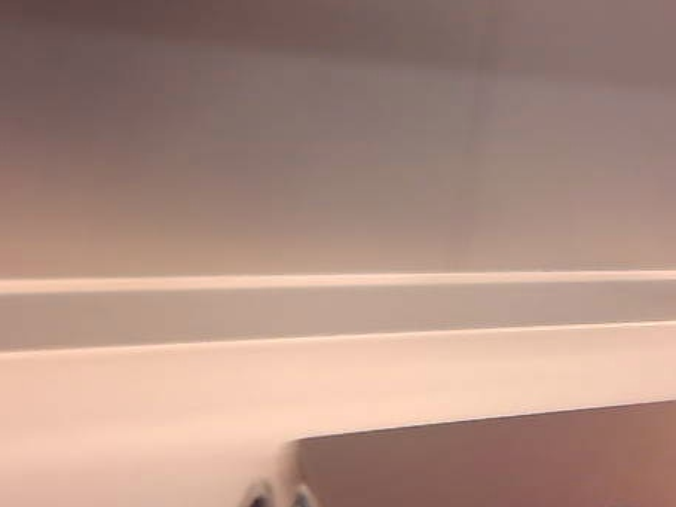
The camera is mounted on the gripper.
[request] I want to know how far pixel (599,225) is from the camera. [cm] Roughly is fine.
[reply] Roughly 66cm.
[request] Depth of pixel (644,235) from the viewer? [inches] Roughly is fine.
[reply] Roughly 27in.
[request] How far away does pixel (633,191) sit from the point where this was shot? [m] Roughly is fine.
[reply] Roughly 0.66m.
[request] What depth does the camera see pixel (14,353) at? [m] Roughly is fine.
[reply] Roughly 0.49m.
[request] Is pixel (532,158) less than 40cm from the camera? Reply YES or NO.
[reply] NO.
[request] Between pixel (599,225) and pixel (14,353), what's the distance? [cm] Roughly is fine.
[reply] Roughly 53cm.
